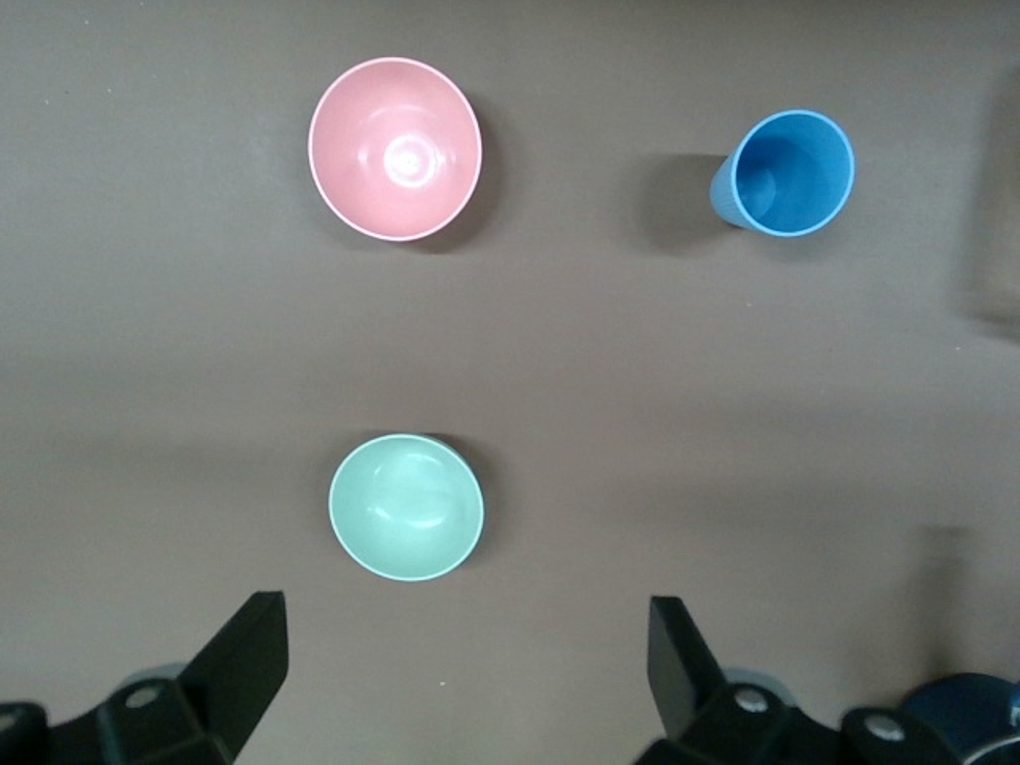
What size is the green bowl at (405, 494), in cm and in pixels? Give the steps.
True span ≈ 13.7 cm
Opposite edges: (329, 507), (482, 507)
Span in the image = 482 - 329 = 153 px
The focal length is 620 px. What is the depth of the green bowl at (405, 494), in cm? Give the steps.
Distance from the camera = focal length * true span / span in the image = 620 * 13.7 / 153 = 55.5 cm
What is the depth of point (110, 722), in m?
0.099
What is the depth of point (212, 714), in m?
0.114
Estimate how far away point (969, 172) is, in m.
0.510
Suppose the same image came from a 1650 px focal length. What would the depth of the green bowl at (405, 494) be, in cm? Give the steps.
Distance from the camera = focal length * true span / span in the image = 1650 * 13.7 / 153 = 147.7 cm
